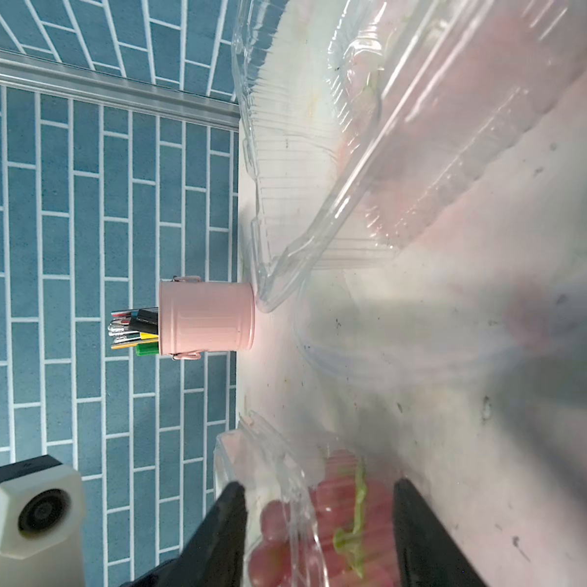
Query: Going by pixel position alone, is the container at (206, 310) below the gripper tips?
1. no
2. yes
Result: 1
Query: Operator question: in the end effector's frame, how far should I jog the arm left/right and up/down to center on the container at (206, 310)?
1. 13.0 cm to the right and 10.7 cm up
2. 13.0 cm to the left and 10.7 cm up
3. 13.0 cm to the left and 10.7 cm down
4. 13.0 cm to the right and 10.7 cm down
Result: 3
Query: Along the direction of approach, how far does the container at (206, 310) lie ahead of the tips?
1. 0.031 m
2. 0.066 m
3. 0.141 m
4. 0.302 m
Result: 4
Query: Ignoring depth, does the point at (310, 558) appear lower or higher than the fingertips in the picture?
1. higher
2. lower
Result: 2
